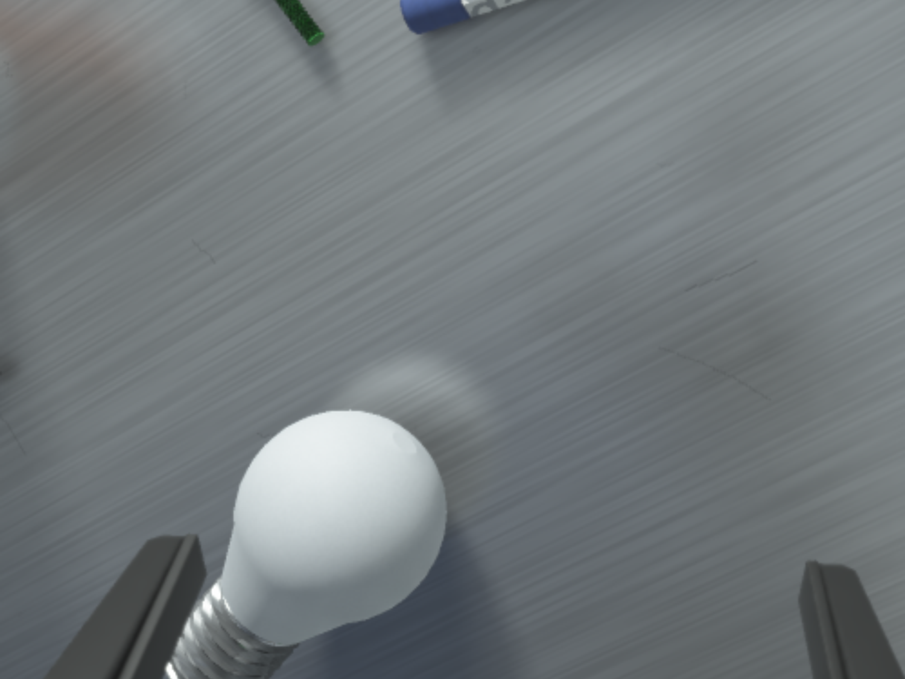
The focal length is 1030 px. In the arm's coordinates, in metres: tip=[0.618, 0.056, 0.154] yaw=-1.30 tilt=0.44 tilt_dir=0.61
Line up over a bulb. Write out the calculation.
Bulb: at (312, 549)
Spot straight below the gripper: (621, 355)
Gap right in the picture ≈ -0.059 m
Gap up in the picture ≈ -0.036 m
Picture right, in the arm's axes = (cos(yaw), sin(yaw)) = (cos(-1.30), sin(-1.30)) = (0.267, -0.964)
Picture up, in the arm's axes = (-sin(yaw), cos(yaw)) = (0.964, 0.267)
Move = gap right × picture right + gap up × picture up = -0.059 × (0.267, -0.964) + (-0.036) × (0.964, 0.267) = (-0.050, 0.047) m
New position = tip + move = (0.618, 0.056) + (-0.050, 0.047) = (0.568, 0.103) m
Distance to move = √((-0.050)² + 0.047²) = 0.069 m
Lined up before the move (within 0.02 m)? 0.069 ≥ 0.02, so no
